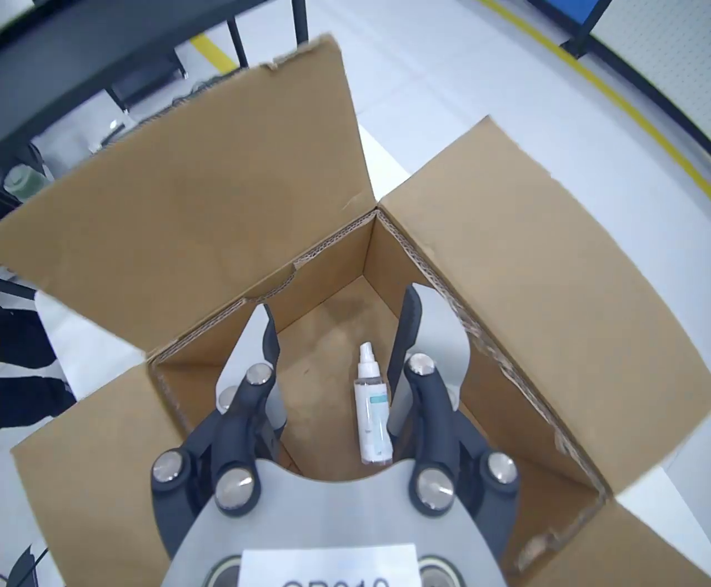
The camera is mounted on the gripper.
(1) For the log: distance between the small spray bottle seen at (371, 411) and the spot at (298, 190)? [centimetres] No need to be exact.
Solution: ~24 cm
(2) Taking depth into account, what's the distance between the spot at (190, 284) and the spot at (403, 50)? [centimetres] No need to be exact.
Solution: ~183 cm
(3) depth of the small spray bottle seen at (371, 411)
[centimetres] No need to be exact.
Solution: ~30 cm
